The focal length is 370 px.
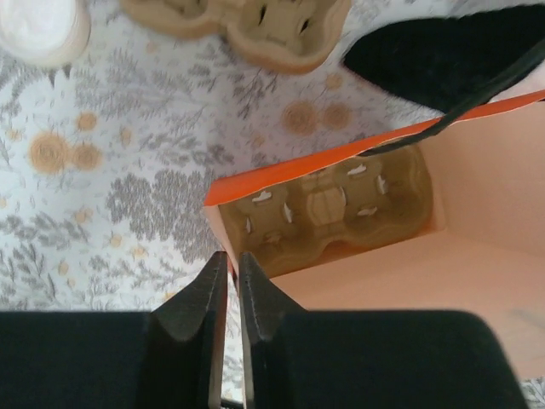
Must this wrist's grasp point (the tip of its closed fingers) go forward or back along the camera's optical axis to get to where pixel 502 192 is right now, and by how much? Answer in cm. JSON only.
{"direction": "forward", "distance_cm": 15.7}

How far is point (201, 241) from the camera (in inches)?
16.11

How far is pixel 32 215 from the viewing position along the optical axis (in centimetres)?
38.7

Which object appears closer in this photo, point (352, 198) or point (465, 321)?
point (465, 321)

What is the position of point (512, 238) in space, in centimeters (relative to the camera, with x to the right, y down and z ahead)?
(18.8, 2.7, 30.4)

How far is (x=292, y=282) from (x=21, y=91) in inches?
14.01

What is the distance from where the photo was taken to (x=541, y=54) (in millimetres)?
302

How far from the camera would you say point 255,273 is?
115mm

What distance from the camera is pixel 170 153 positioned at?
399 millimetres

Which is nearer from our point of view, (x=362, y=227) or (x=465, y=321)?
(x=465, y=321)

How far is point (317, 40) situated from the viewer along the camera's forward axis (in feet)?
1.133

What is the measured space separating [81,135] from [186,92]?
12.6 centimetres

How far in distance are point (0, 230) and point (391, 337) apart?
0.474 metres

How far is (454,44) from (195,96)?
25.6 centimetres

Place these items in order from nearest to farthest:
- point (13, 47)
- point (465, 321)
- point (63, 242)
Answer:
point (465, 321)
point (13, 47)
point (63, 242)

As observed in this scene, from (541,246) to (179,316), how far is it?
29.3 cm

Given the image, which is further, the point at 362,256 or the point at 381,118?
the point at 381,118

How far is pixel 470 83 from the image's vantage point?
0.355 metres

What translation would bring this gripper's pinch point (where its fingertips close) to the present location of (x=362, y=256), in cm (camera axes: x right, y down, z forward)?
(10.7, 3.3, 23.8)

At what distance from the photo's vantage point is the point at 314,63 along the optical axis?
0.343 metres

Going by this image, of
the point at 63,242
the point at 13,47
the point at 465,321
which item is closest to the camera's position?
the point at 465,321

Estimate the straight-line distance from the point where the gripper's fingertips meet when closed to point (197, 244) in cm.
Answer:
27.1

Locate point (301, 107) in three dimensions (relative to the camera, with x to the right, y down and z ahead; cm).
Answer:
(3.0, -10.7, 41.0)

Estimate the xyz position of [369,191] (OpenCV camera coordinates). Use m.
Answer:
(0.104, -0.014, 0.411)

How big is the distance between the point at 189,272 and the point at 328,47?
0.895 ft

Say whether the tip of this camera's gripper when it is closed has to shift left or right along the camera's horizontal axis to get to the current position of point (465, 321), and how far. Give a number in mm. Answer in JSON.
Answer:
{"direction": "right", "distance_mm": 34}

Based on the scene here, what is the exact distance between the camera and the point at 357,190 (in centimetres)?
40.9
